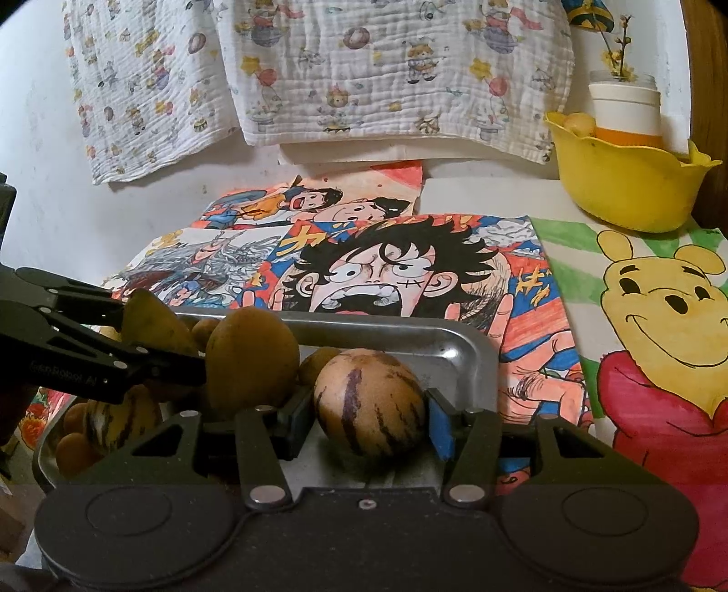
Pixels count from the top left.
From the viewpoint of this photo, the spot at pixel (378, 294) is 25.9 cm away.
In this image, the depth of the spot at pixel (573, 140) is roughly 24.6 cm.
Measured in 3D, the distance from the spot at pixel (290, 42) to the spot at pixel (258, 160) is 21.8 cm.
